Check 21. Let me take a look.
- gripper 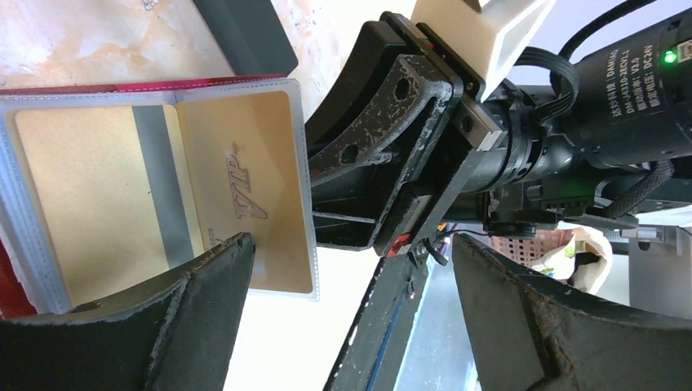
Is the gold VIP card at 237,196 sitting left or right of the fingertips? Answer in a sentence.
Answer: The lateral correction needed for the gold VIP card at 237,196 is to the left.
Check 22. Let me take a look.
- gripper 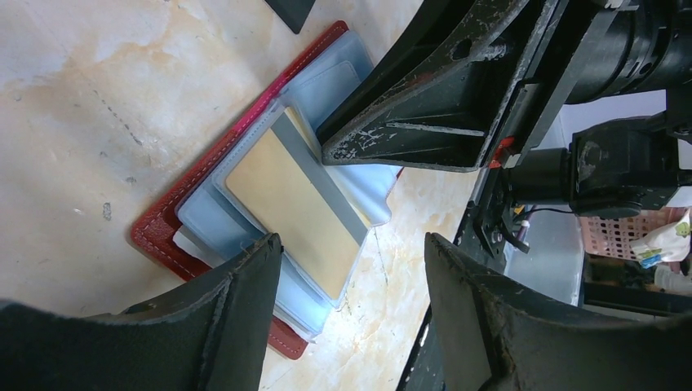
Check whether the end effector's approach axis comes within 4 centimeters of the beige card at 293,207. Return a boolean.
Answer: true
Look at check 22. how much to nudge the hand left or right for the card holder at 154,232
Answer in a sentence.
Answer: To be in line with the card holder at 154,232, the fingertips should slide 7.3 centimeters to the left.
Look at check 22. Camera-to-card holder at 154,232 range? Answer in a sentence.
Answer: From where the picture was taken, the card holder at 154,232 is about 12.9 centimeters away.
